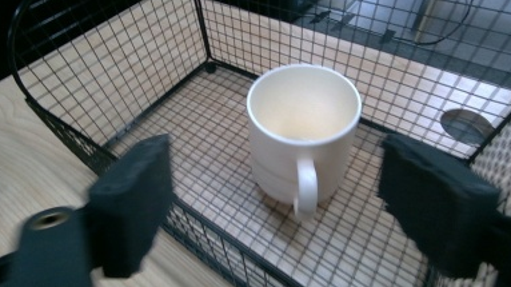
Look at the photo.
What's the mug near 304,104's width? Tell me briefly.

Best guess: 7.5 cm.

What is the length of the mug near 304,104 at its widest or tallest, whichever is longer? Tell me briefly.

11.6 cm, roughly.

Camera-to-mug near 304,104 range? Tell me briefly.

I'd estimate 27.3 cm.

